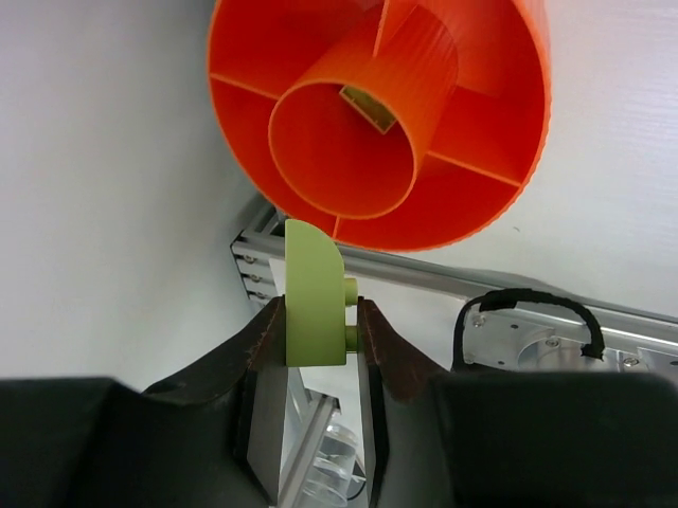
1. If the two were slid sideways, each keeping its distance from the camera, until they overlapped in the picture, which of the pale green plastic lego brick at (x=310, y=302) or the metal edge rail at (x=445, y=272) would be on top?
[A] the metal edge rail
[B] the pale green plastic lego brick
B
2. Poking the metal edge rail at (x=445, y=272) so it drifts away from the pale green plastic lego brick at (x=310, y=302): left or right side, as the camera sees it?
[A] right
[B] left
B
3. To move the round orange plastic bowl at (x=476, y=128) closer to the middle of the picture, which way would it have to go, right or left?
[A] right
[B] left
B
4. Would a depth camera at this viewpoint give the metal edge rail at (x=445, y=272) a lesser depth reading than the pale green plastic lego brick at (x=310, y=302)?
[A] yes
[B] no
B
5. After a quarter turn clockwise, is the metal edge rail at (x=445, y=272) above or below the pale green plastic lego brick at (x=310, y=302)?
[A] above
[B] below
B
